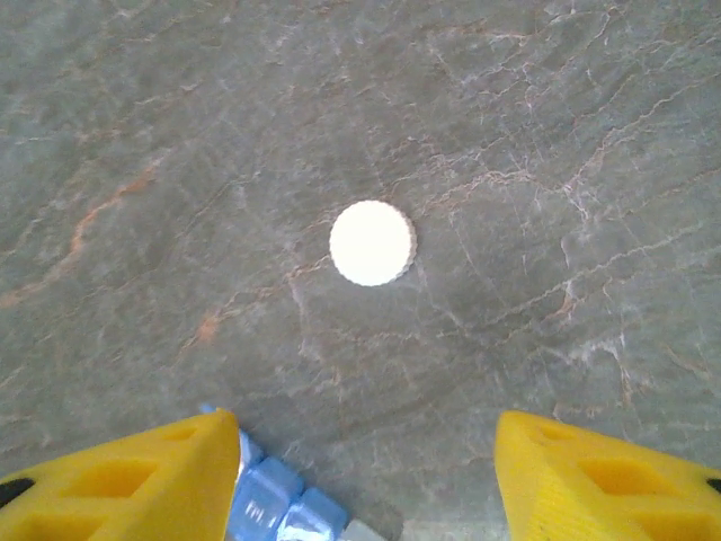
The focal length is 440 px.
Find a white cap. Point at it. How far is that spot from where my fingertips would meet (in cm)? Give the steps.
Where the fingertips would meet: at (366, 432), depth ≈ 9.3 cm
White cap: at (372, 233), depth ≈ 21.2 cm
Forward = object depth - fingertip depth = 21.2 - 9.3 = 11.9 cm
Right of the fingertips ≈ 0.3 cm
Down from the fingertips ≈ -5.1 cm
Straight-line distance = sqrt(forward^2 + right^2 + down^2) = sqrt(11.9^2 + 0.3^2 + (-5.1)^2) = 13.0 cm
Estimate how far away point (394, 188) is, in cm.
22.3
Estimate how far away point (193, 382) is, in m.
0.264
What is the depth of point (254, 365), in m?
0.251
